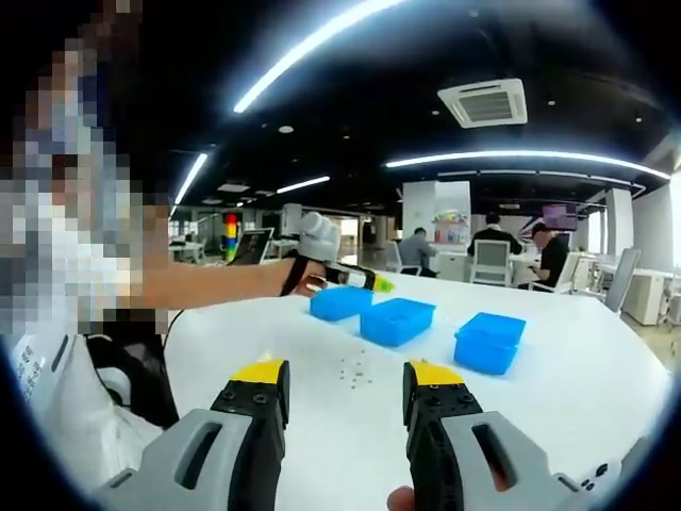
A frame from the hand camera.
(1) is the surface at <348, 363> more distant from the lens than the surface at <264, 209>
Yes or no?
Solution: no
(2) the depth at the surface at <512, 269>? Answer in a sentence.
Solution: It's 7 feet away.
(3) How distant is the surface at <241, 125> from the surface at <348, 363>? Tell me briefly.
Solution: 12 feet or so.
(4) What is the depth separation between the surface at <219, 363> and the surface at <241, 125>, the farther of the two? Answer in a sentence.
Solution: Depth difference is 8 feet.
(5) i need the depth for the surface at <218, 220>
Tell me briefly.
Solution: Depth: 16 feet.
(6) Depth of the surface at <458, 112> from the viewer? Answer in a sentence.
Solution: Its depth is about 6 feet.
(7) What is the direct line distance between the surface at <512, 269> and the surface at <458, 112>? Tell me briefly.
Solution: approx 7 feet
